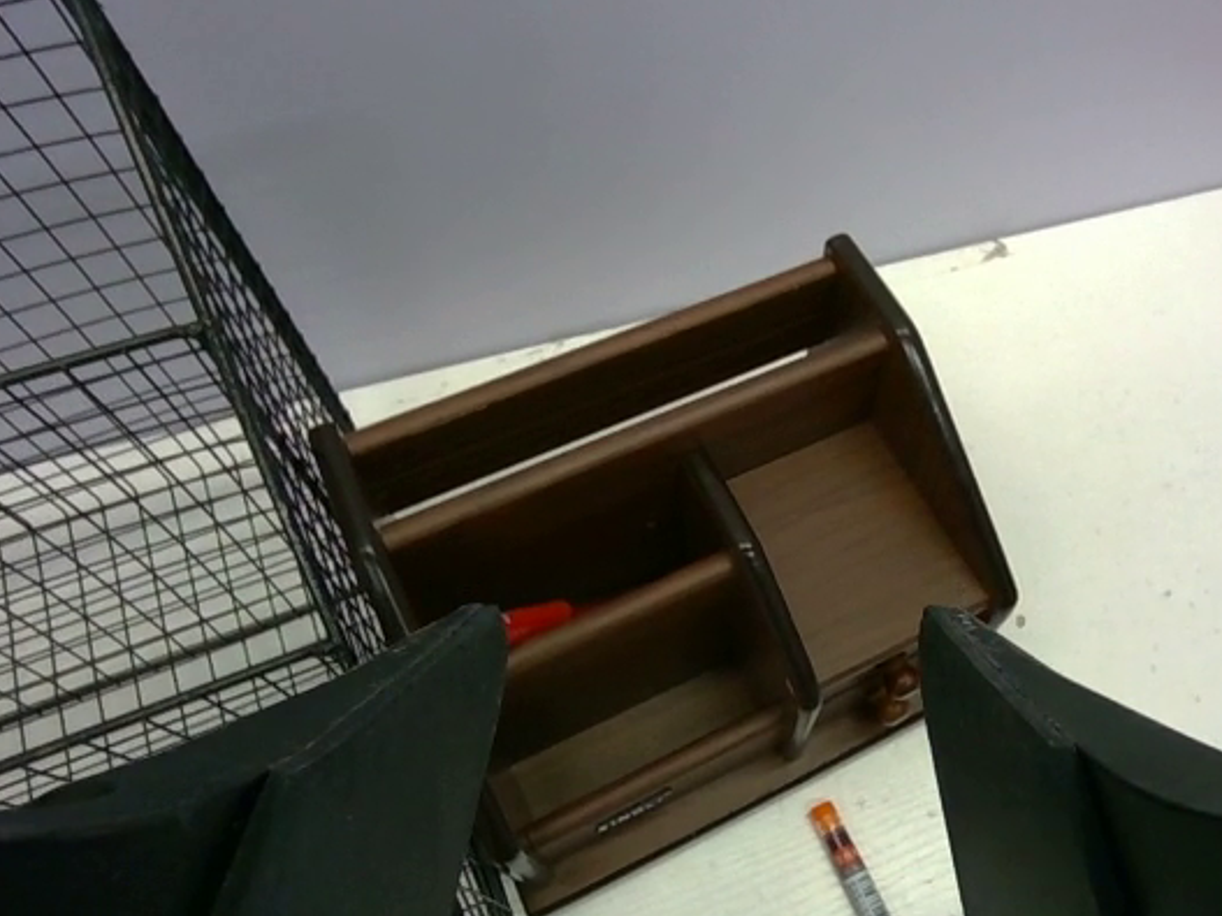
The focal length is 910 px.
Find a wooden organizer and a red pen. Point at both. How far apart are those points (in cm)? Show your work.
Wooden organizer: at (543, 492), depth: about 27.0 cm
Red pen: at (854, 873), depth: about 33.8 cm
Difference in the image plane: about 17.2 cm
Depth difference = 33.8 - 27.0 = 6.8 cm
Total distance = sqrt(difference in the image plane^2 + depth difference^2) = sqrt(17.2^2 + 6.8^2) = 18.5 cm
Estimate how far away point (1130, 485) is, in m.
0.427
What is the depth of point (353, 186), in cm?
34.7
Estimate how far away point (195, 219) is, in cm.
24.4
